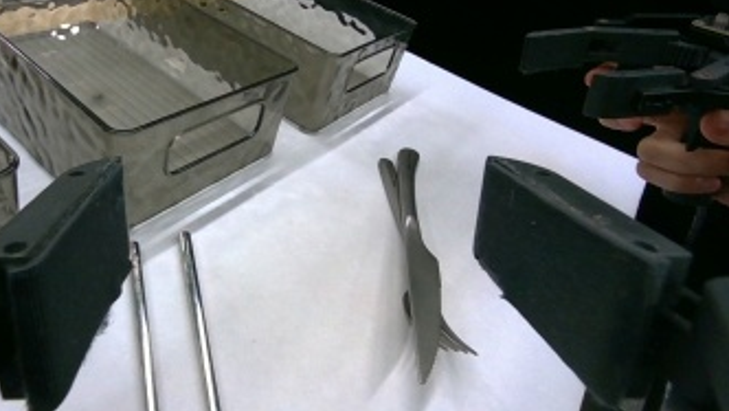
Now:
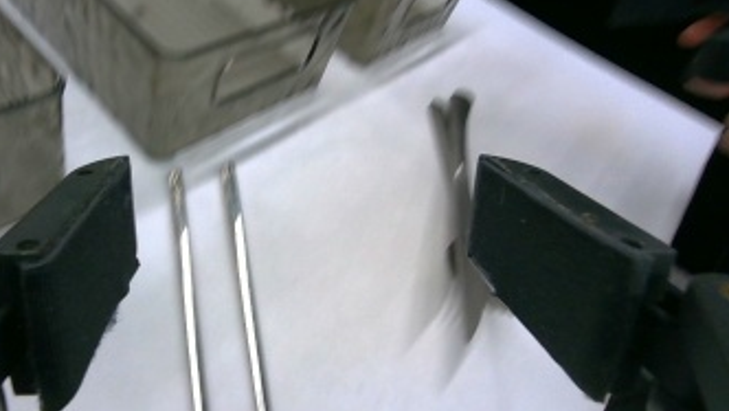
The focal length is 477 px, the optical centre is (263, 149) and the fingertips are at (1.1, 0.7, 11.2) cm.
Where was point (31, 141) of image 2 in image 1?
out of view
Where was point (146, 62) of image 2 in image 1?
[98, 139]
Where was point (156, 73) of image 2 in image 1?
[108, 148]
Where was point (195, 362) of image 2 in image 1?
out of view
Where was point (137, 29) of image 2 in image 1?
[87, 111]
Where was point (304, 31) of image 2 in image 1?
[249, 103]
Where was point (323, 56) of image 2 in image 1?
[271, 125]
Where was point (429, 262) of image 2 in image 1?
[385, 313]
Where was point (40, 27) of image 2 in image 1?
[1, 118]
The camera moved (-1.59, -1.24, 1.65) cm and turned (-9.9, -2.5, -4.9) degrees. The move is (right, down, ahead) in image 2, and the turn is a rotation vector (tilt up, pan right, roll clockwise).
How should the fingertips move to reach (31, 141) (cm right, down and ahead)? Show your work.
In image 1: out of view, so can't triangulate
Depth ≈ 19.4 cm
Right of the camera = (x - centre x) × depth / focal length = (31 - 263) × 19.4 / 477 = -9.4 cm
Down from the camera = (y - centre y) × depth / focal length = (141 - 149) × 19.4 / 477 = -0.3 cm
From the fingertips = (right, down, depth) - fingertips = (-9.4, -0.3, 19.4) - (1.1, 0.7, 11.2) = (-10.5, -1.0, 8.2) cm
Between the fingers? no
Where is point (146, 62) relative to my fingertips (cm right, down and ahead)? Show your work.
In image 1: (98, 139)
Lens distortion: small
Corrected for the turn = (98, 139) rotated by (9.9, 2.5, 4.9) degrees = (123, 43)
Disparity in x = 123 - 146 = -23 px
Pixels from centre = 123 - 263 = -140 px
Depth = (focal length × move right - pixels from centre × move ahead) / disparity = (477 × (-1.59) - (-140) × 1.65) / (-23) = (-758.43 - (-231)) / (-23) = -527.43 / (-23) = 22.9 cm
Right of the camera = (x - centre x) × depth / focal length = (146 - 263) × 22.9 / 477 = -5.6 cm
Down from the camera = (y - centre y) × depth / focal length = (62 - 149) × 22.9 / 477 = -4.2 cm
From the fingertips = (right, down, depth) - fingertips = (-5.6, -4.2, 22.9) - (1.1, 0.7, 11.2) = (-6.7, -4.9, 11.7) cm
Between the fingers? no
